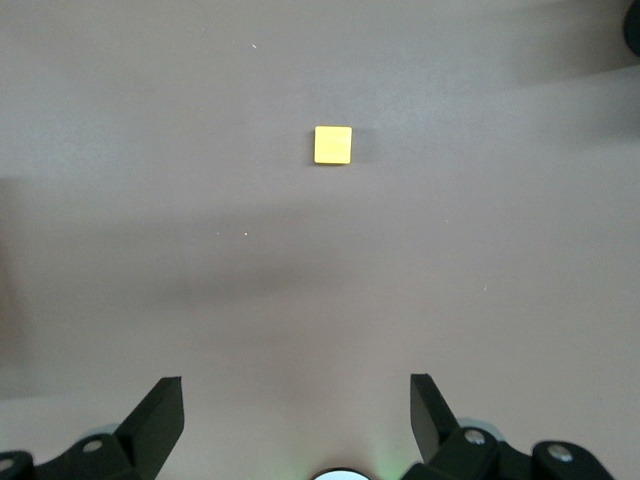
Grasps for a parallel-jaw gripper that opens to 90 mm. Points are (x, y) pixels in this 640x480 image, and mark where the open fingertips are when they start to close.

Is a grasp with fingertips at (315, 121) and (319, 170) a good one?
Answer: Yes

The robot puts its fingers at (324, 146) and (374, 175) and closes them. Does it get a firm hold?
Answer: No

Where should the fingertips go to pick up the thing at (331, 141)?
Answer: [[310, 144], [356, 147]]

